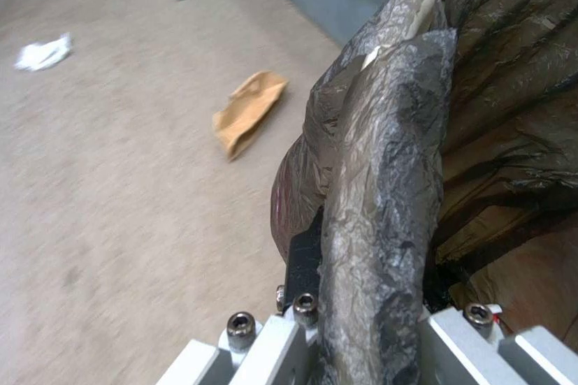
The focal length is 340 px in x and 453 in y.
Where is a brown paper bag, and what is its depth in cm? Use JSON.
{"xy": [247, 112], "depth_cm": 72.3}
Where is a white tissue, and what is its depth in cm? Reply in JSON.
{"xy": [43, 53], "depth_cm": 98.8}
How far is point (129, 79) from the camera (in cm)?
88.6
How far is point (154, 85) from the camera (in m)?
0.859
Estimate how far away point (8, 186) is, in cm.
71.5
